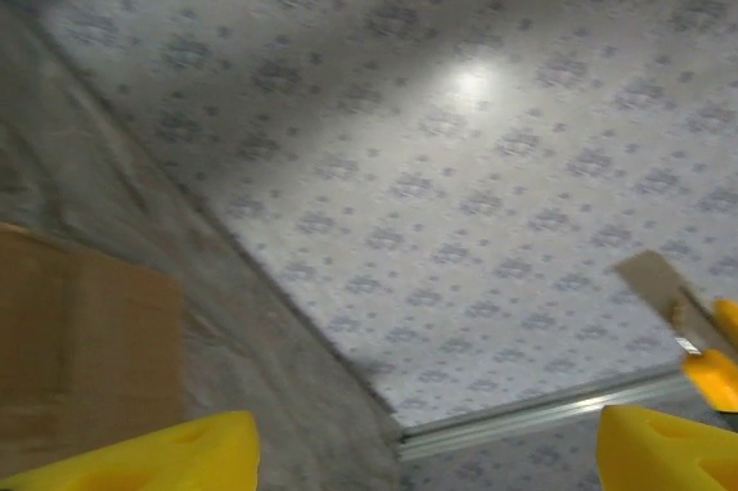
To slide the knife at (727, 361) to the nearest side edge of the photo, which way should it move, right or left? right
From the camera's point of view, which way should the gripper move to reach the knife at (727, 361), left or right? right
